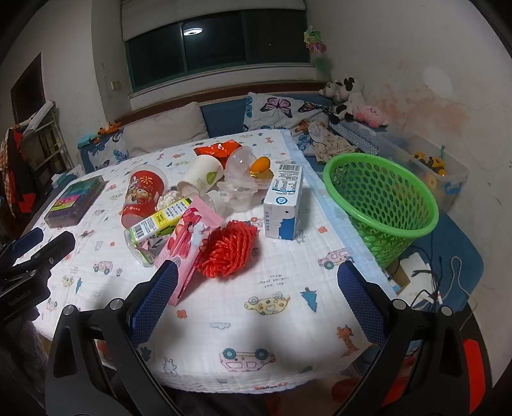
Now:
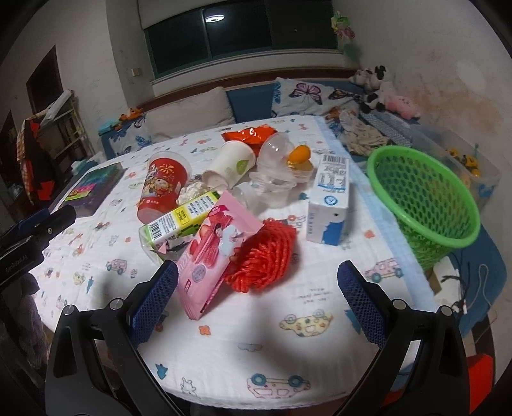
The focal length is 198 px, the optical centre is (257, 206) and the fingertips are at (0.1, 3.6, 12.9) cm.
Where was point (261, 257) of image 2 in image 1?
[225, 247]
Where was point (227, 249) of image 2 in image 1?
[197, 240]
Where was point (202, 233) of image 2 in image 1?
[177, 231]
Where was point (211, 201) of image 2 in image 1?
[185, 206]
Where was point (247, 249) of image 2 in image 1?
[213, 241]
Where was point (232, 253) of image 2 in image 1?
[201, 244]
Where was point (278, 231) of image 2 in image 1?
[239, 228]
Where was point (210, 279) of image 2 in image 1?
[184, 267]
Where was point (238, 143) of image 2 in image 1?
[208, 157]
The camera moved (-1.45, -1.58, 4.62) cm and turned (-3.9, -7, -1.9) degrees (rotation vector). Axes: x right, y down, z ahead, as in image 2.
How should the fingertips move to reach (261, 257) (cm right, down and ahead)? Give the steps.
In image 1: (225, 247)
Lens distortion: small
Without the rotation = (225, 247) rotated by (3.9, 7, 1.9) degrees = (249, 232)
Shift in y = 232 - 257 = -25 px
Pixels from centre = 232 - 206 = 26 px
Depth = (focal length × move down - pixels from centre × move ahead) / shift = (198 × (-1.58) - 26 × 4.62) / (-25) = (-312.84 - 120.12) / (-25) = -432.96 / (-25) = 17.3 cm
Right of the camera ≈ 0.3 cm
Down from the camera ≈ 4.6 cm
From the fingertips = (right, down, depth) - fingertips = (0.3, 4.6, 17.3) - (0.1, 3.6, 12.9) = (0.2, 1.0, 4.4) cm
Between the fingers? no
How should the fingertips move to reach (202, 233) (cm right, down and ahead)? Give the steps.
In image 1: (177, 231)
Lens distortion: small
Without the rotation = (177, 231) rotated by (3.9, 7, 1.9) degrees = (204, 215)
Shift in y = 215 - 233 = -18 px
Pixels from centre = 215 - 206 = 9 px
Depth = (focal length × move down - pixels from centre × move ahead) / shift = (198 × (-1.58) - 9 × 4.62) / (-18) = (-312.84 - 41.58) / (-18) = -354.42 / (-18) = 19.7 cm
Right of the camera ≈ -5.8 cm
Down from the camera ≈ 2.8 cm
From the fingertips = (right, down, depth) - fingertips = (-5.8, 2.8, 19.7) - (0.1, 3.6, 12.9) = (-5.9, -0.8, 6.8) cm
Between the fingers? no
